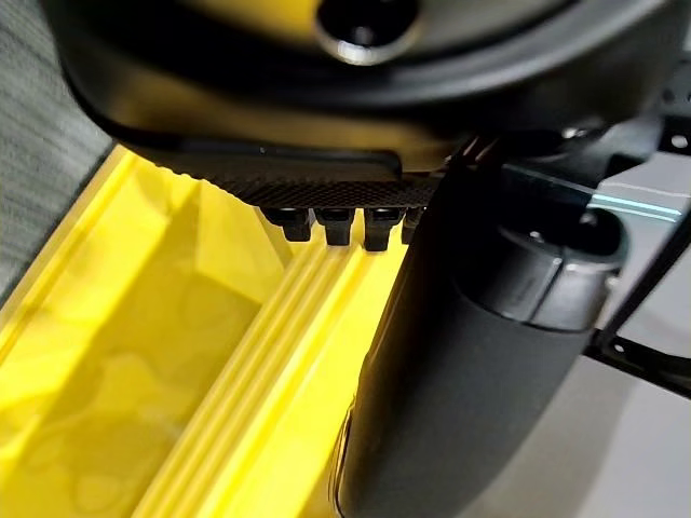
depth of the spot at (246, 181)
Use cm.
about 7.5 centimetres

Depth estimate for the spot at (486, 478), please. Use cm.
about 7.1 centimetres

Distance of the spot at (451, 482) from the lens? Use cm.
about 7.3 centimetres

How far does the camera sit from the spot at (527, 432)? Use cm.
about 6.6 centimetres

need distance the spot at (246, 181) to the spot at (486, 478)
Use cm.
about 8.5 centimetres

Find the depth of the spot at (471, 70). Use cm.
about 4.4 centimetres

